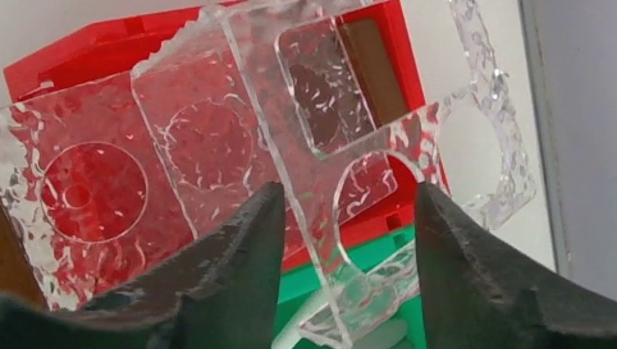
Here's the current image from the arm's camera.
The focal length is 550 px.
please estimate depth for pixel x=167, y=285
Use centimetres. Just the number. 8.3
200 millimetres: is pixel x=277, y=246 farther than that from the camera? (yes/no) no
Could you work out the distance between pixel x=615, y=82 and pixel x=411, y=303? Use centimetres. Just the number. 21.9
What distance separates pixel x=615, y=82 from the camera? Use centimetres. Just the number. 37.8
